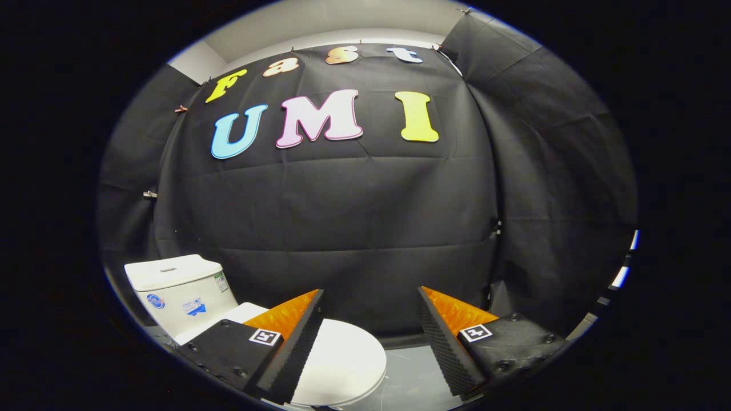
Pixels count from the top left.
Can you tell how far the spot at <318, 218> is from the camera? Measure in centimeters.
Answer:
approx. 60.0 centimeters
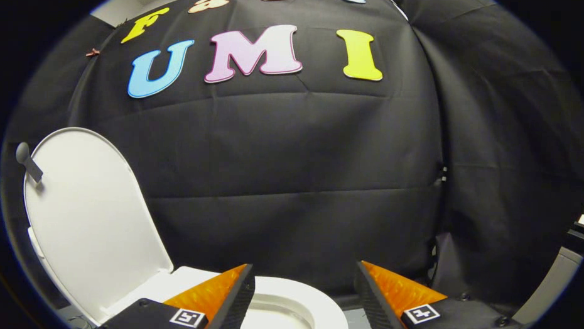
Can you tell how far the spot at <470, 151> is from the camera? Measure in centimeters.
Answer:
approx. 49.5 centimeters
